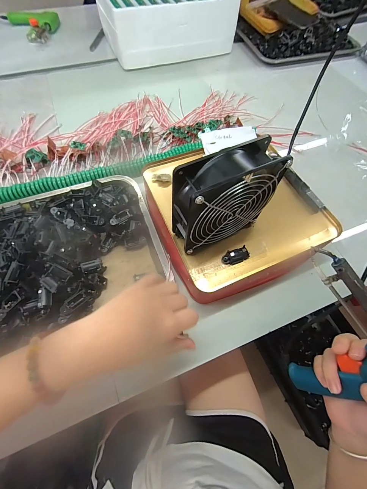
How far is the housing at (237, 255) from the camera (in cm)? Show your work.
Endpoints: (221, 261), (248, 251)
Actual size ~ 3.8 cm
Apparent size = sqrt((248 - 221)**2 + (261 - 251)**2) = 29 px
Focal length ~ 220 px
Distance from the camera = focal length * actual size / apparent size = 220 * 3.8 / 29 = 28.8 cm
